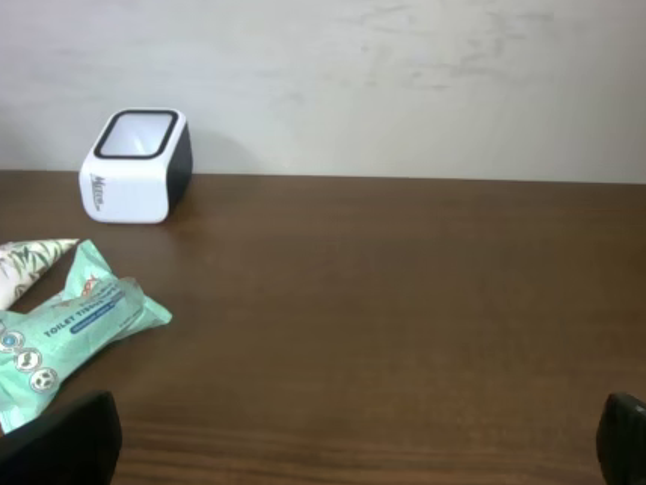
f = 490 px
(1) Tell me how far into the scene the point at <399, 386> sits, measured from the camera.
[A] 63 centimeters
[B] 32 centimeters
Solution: [B] 32 centimeters
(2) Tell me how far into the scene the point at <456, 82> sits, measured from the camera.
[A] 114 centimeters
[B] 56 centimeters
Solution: [B] 56 centimeters
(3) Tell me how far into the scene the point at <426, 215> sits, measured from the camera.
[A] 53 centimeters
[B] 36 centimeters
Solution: [A] 53 centimeters
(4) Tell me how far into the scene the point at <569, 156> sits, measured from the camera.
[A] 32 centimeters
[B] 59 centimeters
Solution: [B] 59 centimeters
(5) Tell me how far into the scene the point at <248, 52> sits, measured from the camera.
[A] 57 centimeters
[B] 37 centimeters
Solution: [A] 57 centimeters
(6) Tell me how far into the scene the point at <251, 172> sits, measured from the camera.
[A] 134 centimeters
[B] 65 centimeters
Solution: [B] 65 centimeters
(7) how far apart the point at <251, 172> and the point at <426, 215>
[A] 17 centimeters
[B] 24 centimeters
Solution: [B] 24 centimeters
